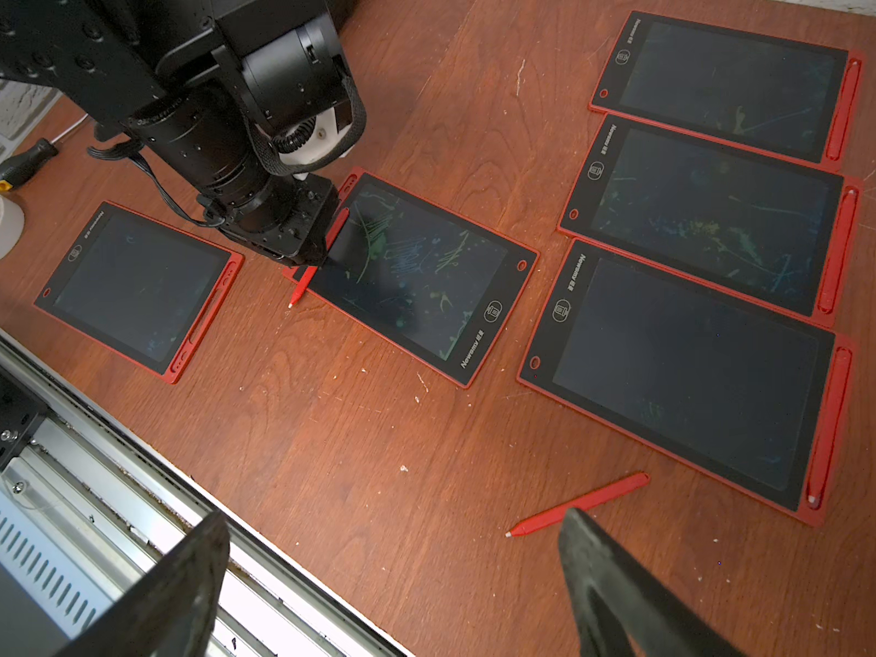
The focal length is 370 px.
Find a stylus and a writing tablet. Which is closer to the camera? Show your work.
Stylus: at (613, 491), depth ≈ 28.3 cm
Writing tablet: at (737, 217), depth ≈ 33.7 cm
Comparison: 28.3 < 33.7
Closer: stylus
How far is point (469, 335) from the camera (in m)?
0.335
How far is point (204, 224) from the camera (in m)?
0.267
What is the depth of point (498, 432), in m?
0.309
